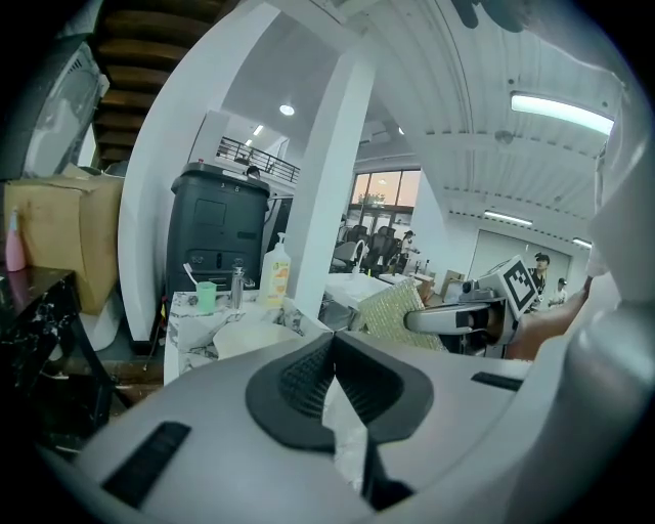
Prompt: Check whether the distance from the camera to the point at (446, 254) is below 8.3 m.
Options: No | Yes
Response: Yes

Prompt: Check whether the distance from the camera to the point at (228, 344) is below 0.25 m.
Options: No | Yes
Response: No

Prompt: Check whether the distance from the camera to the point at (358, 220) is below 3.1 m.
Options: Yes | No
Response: No

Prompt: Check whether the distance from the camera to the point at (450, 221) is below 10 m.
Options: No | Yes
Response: Yes

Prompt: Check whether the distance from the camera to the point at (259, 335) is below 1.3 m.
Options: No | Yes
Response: Yes

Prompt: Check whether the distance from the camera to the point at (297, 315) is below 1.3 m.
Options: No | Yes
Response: Yes

